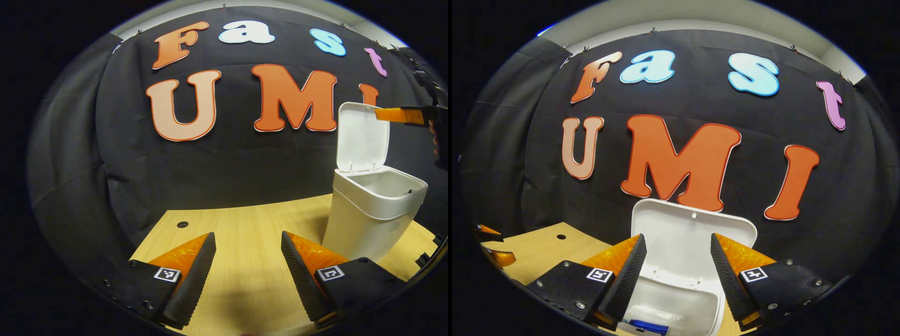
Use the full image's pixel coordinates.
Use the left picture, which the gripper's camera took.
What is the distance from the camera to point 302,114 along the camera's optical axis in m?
0.486

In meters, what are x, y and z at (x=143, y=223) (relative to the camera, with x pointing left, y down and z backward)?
(0.398, 0.295, -0.598)

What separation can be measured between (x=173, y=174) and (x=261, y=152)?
1.258 feet

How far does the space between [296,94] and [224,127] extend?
319 millimetres

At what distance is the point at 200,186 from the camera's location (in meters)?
0.639

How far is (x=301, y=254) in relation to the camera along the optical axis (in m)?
0.083

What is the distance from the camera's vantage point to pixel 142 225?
23.26 inches

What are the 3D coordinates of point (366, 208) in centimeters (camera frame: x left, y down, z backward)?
(-23.7, 7.9, -15.6)

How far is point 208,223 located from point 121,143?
54.2 centimetres

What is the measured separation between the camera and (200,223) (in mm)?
592

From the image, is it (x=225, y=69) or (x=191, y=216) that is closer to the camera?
(x=225, y=69)

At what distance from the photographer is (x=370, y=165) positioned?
0.265 meters

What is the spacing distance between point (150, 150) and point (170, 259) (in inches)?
23.58

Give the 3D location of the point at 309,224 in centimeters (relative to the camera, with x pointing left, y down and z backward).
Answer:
(-31.9, 24.9, -46.5)

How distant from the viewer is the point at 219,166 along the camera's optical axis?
595 millimetres

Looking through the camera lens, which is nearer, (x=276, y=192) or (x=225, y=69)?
(x=225, y=69)

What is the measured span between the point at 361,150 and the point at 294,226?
0.389 meters

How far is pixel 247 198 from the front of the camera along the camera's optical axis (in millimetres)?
643

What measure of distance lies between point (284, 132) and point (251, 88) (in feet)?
0.754

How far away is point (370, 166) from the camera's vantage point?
266mm

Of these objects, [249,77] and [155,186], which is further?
[155,186]
